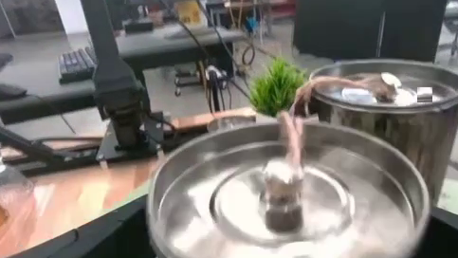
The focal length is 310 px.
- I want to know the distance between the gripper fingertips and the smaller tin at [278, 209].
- 26 millimeters
